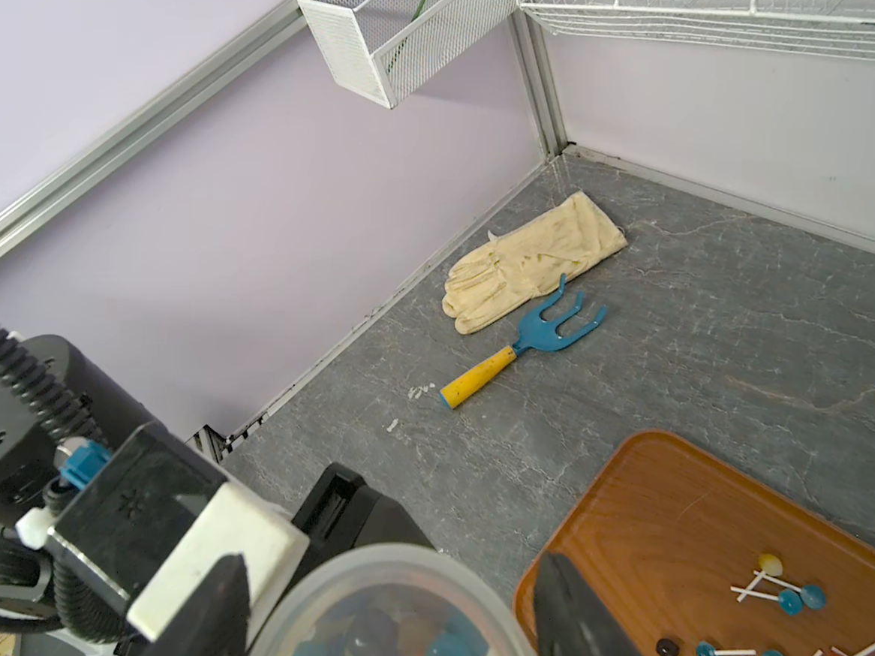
To get to the cream fabric glove, must the wooden tray near x=669, y=528 move right or left in the picture?
a: right b: left
Answer:
b: left
which direction in depth does the cream fabric glove travel to get to the wooden tray near x=669, y=528: farther from the camera or closer to it?
a: closer b: farther
Answer:
a: closer
Looking from the cream fabric glove in the image, is the wooden tray near x=669, y=528 up or down?
a: down b: up
Answer:
a: down
